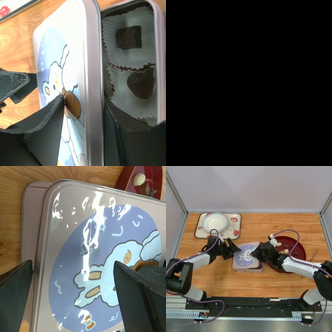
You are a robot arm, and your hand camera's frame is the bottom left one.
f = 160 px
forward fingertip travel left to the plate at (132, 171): 21.6 cm
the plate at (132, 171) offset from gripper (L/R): right by 10.9 cm
